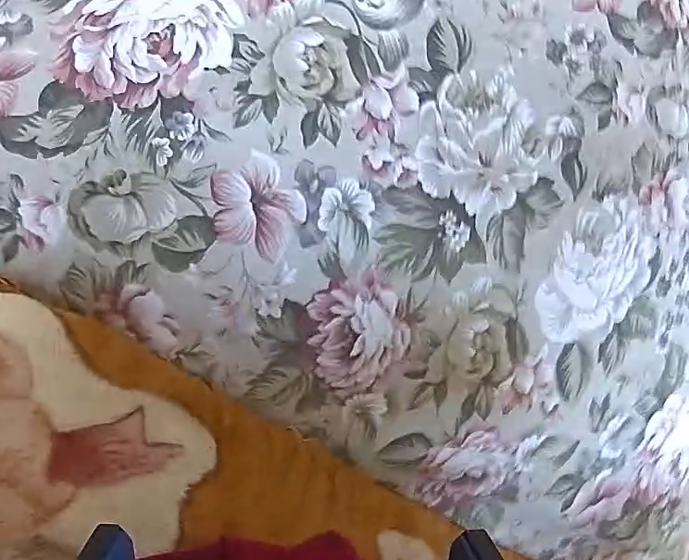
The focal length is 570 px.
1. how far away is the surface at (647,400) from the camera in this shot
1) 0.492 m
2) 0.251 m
1) 0.492 m
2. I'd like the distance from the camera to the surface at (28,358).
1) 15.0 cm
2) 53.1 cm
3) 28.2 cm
3) 28.2 cm
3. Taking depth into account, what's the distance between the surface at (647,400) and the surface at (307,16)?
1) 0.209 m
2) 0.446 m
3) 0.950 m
2) 0.446 m
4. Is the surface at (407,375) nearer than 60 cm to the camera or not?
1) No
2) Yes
2) Yes
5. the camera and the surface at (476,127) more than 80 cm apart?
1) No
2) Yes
1) No
